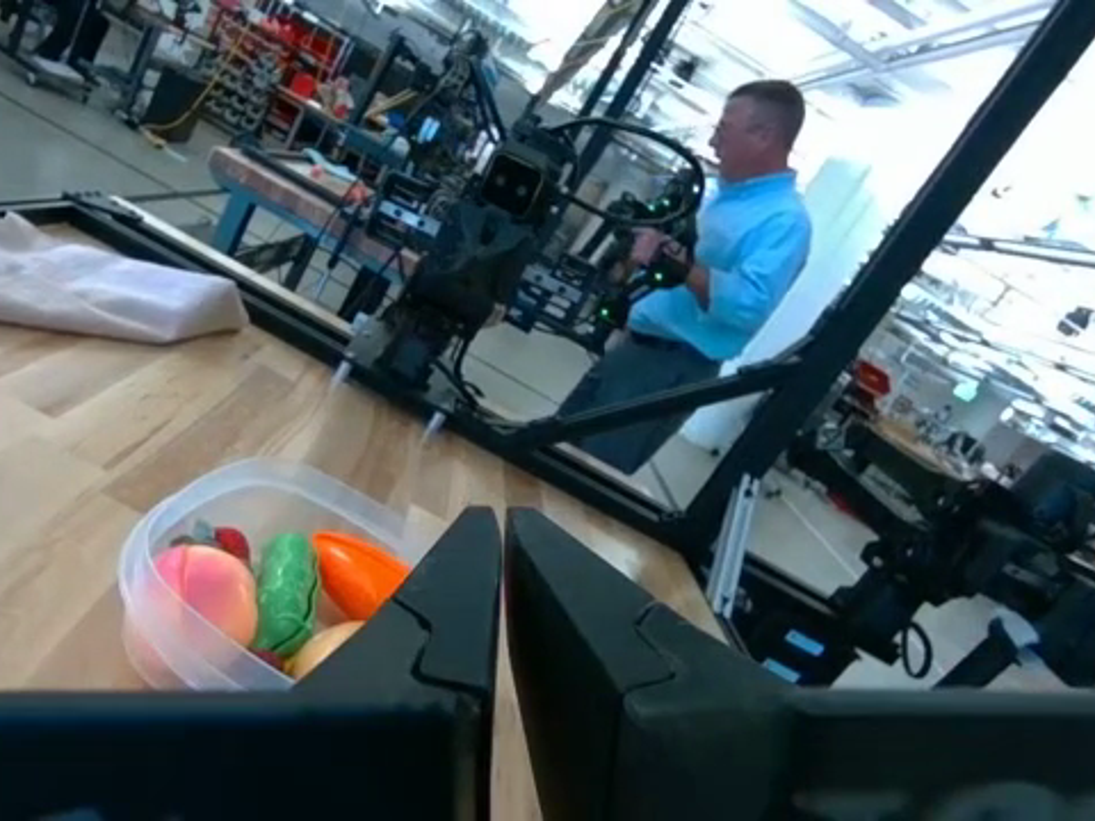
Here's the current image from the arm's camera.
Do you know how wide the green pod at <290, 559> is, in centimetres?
Roughly 2.6 centimetres.
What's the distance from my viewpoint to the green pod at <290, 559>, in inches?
I'd say 13.7 inches.
